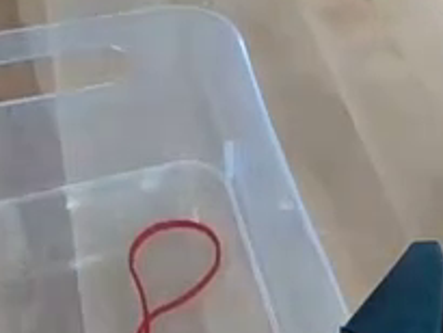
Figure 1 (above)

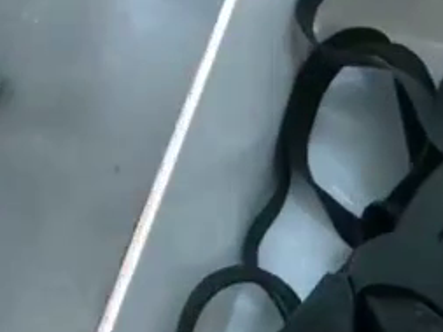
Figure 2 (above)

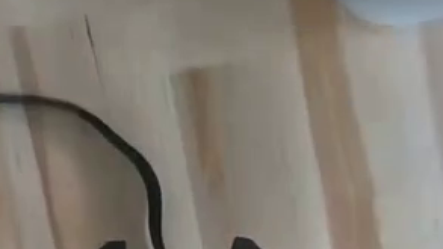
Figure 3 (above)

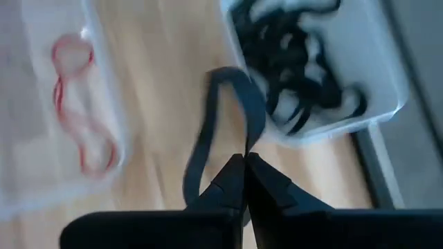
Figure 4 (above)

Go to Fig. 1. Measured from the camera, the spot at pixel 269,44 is 0.382m away.
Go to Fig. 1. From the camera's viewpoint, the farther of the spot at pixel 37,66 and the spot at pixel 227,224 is the spot at pixel 37,66.
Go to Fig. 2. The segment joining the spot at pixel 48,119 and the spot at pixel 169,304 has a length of 1.216m.
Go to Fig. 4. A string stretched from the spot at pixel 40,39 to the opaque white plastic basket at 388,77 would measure 0.345m.
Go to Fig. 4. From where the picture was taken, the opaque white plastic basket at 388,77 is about 0.214m away.
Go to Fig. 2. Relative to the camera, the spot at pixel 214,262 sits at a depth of 0.178m.
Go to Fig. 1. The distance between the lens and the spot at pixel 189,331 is 0.279m.
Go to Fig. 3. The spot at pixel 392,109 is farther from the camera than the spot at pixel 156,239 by 0.026m.
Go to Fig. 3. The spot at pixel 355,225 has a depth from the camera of 0.173m.
